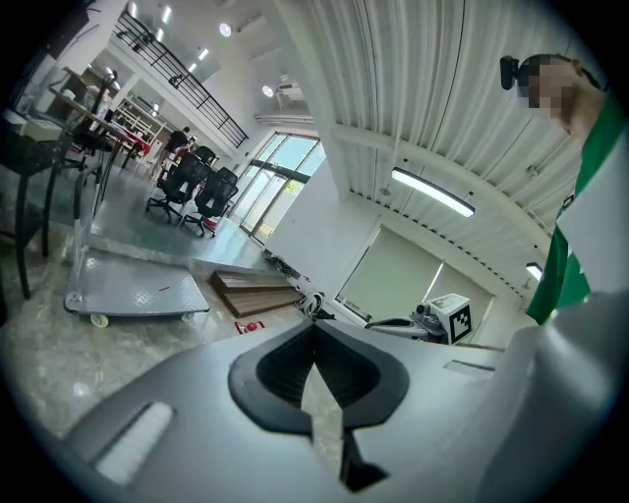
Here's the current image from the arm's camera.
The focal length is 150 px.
delta depth pixel (365, 221) vs pixel (207, 262)?

approx. 1.8 metres

delta depth pixel (449, 290) vs pixel (236, 260)?

approx. 0.4 metres

delta depth pixel (252, 174) vs pixel (292, 275)?

approx. 2.0 metres

What depth does the camera see pixel (306, 227) at?

approx. 3.8 metres

